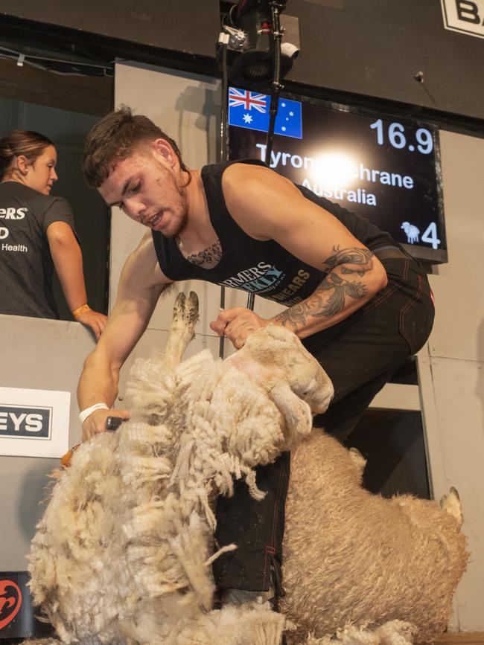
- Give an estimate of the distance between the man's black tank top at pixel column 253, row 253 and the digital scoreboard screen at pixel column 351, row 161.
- about 152 cm
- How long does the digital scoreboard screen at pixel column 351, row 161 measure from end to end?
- about 89 cm
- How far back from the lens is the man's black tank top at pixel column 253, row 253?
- about 246 cm
